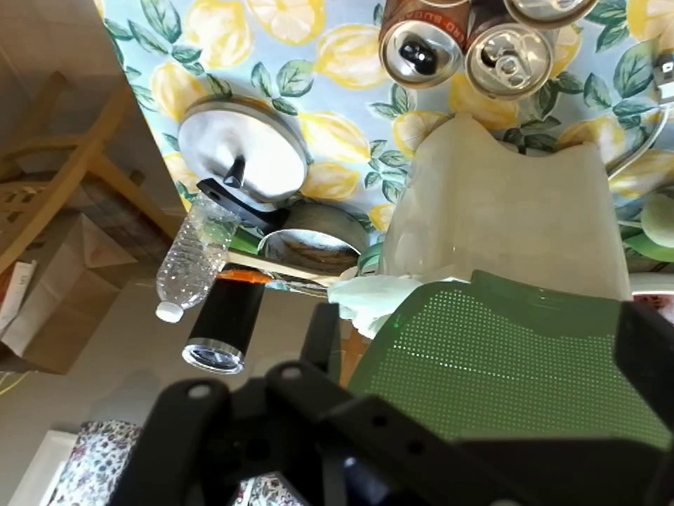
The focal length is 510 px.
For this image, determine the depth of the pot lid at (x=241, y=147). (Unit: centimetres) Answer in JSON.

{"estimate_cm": 62.7}

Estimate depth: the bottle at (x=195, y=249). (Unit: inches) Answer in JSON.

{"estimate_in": 27.1}

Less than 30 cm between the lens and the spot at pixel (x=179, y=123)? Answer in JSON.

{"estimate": false}

